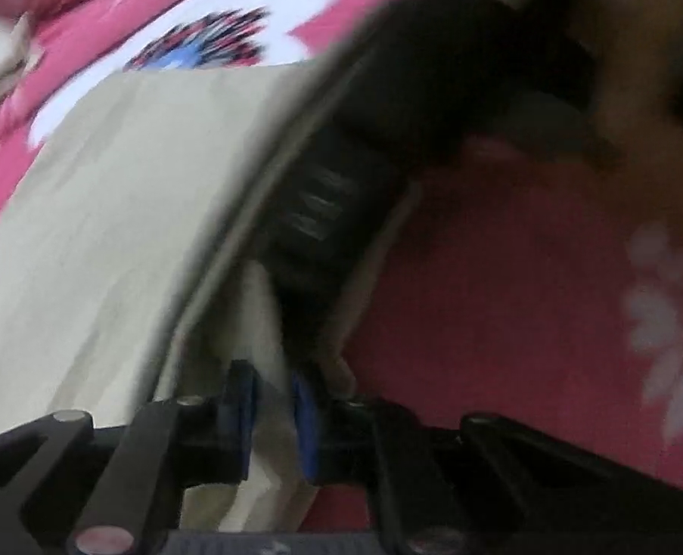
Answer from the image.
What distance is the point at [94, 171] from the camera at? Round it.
27 cm, roughly.
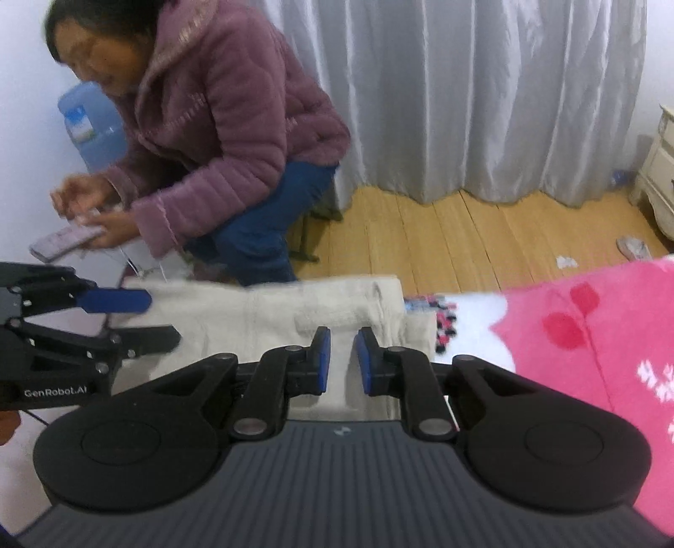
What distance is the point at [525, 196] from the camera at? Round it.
108 cm, roughly.
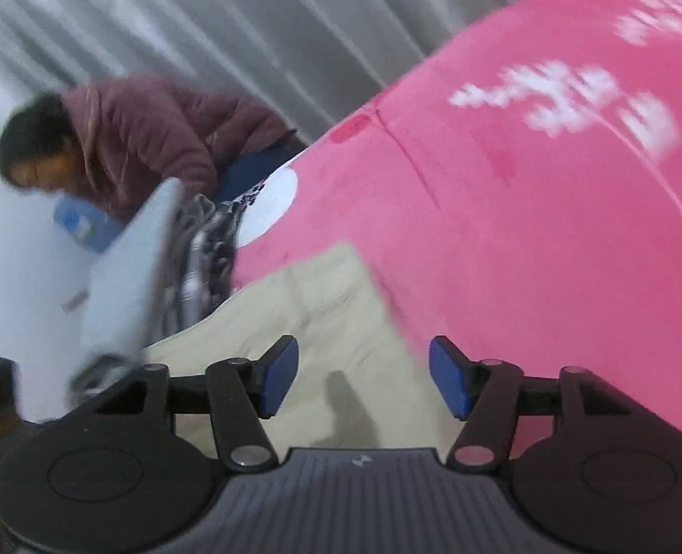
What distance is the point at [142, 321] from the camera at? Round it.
27 cm, roughly.
